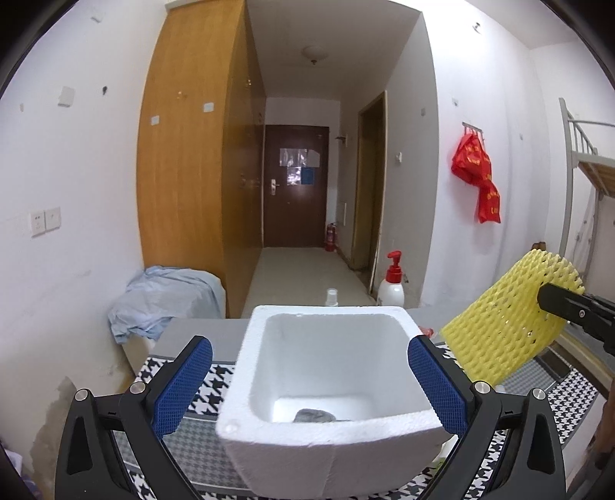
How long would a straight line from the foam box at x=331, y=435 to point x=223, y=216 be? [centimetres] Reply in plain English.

In the real scene, the foam box at x=331, y=435 and point x=223, y=216 are separated by 139.0 cm, point to point.

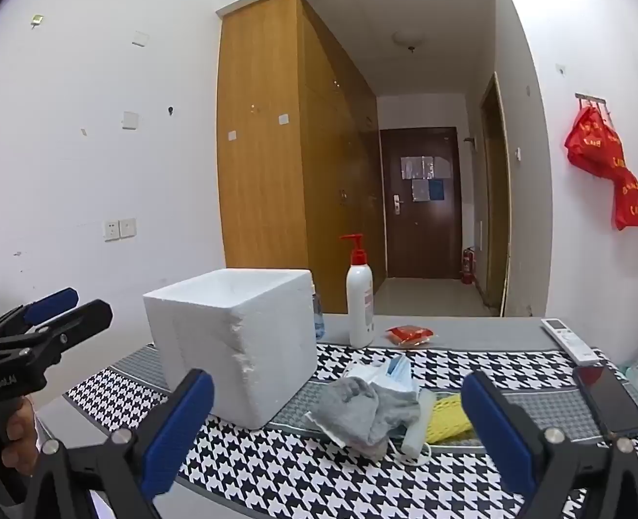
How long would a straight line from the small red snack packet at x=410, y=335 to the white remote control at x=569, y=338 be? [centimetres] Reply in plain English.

In the real scene, the small red snack packet at x=410, y=335 and the white remote control at x=569, y=338 are separated by 31.2 cm, point to point.

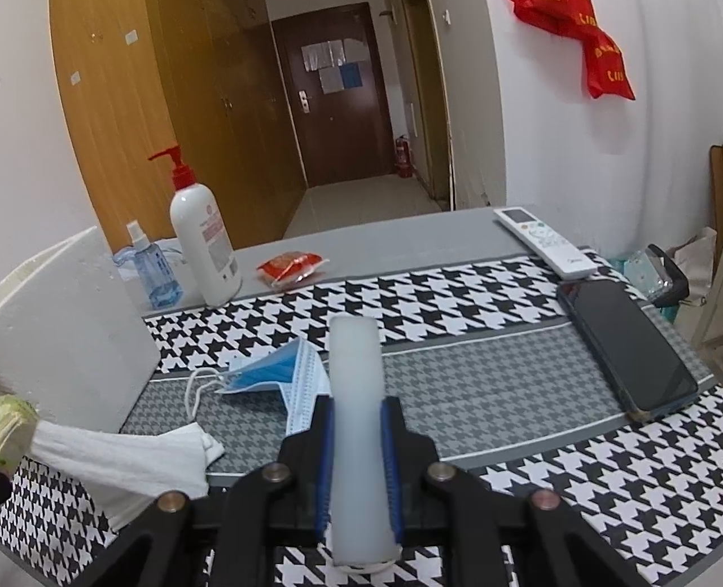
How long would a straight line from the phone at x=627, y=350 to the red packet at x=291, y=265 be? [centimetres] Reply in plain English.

In the real scene, the phone at x=627, y=350 and the red packet at x=291, y=265 are separated by 35.3 cm, point to point.

